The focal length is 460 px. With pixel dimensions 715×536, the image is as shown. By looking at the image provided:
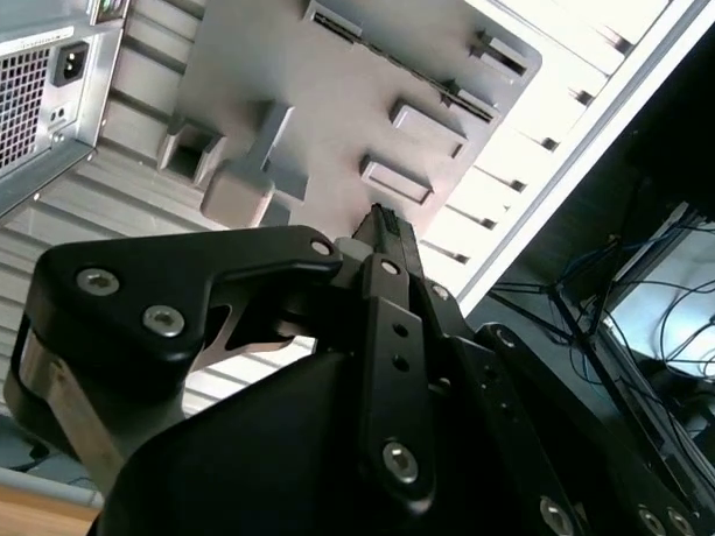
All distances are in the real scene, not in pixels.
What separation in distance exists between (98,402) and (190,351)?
0.051 feet

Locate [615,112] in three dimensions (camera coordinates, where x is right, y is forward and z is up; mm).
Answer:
(195, 348, 118)

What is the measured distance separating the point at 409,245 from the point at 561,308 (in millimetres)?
1235

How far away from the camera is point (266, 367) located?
0.489 metres

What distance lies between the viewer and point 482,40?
30.8 cm

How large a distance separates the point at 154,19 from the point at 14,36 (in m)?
0.131

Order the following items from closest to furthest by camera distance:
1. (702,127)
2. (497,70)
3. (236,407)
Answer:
(236,407) < (497,70) < (702,127)

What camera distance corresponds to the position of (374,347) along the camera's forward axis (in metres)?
0.087

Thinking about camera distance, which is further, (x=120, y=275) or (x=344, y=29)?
(x=344, y=29)

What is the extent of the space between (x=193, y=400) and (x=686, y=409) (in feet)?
6.368

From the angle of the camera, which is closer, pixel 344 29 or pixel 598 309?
pixel 344 29

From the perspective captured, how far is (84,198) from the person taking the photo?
14.82 inches

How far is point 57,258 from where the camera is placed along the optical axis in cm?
7.6

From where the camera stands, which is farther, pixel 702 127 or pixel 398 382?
pixel 702 127

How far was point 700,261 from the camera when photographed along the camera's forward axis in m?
1.264

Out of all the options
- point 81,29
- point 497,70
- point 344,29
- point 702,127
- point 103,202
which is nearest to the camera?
point 81,29

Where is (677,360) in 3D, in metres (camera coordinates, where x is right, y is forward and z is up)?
(1.030, 1.488, -0.299)

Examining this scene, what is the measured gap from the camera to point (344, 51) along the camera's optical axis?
12.32 inches

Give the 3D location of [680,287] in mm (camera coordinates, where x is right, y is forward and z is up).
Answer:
(920, 1313, -55)

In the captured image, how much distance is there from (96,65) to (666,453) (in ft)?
4.260

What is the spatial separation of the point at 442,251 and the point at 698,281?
1255 mm

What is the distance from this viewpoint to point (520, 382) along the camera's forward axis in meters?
0.109

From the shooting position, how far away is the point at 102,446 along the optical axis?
0.224ft
